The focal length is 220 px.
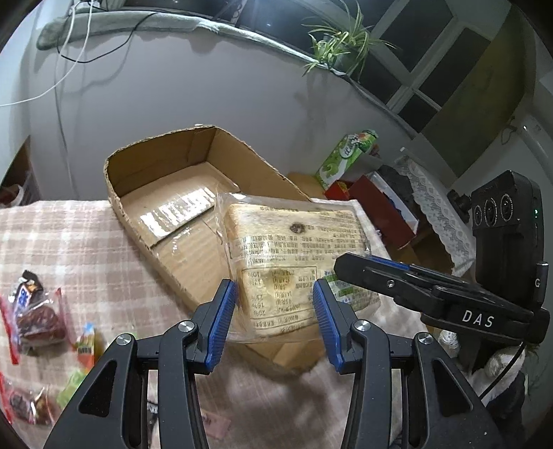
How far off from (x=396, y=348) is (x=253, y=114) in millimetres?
651

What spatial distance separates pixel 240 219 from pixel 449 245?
116.5 centimetres

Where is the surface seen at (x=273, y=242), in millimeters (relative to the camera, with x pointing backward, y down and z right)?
(-124, 10, -2)

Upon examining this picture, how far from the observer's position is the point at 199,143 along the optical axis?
26.2 centimetres

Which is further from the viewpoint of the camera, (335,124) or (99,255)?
(335,124)

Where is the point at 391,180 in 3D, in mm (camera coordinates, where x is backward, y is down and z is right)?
(-931, -211, 552)

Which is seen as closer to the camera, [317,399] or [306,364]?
[306,364]

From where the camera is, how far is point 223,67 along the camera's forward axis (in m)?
0.427

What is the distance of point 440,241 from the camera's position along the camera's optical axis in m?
0.900

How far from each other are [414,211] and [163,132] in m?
1.214

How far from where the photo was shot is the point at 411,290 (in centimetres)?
9.0

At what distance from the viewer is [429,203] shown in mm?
944

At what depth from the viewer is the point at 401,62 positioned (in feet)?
3.985

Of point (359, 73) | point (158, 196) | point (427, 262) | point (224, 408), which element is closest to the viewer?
point (224, 408)

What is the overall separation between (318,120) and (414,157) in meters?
0.721

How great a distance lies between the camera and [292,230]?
13.6cm

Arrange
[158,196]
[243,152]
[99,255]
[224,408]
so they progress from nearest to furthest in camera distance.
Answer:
[224,408] < [99,255] < [158,196] < [243,152]

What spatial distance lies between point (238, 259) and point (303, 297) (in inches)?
1.66

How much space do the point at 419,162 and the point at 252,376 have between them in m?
1.366

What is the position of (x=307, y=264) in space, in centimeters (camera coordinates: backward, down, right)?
(-13.0, 2.4, 1.9)

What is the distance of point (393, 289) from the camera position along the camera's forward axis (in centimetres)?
10.3

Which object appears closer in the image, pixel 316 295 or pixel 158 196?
pixel 316 295

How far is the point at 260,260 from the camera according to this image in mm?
116
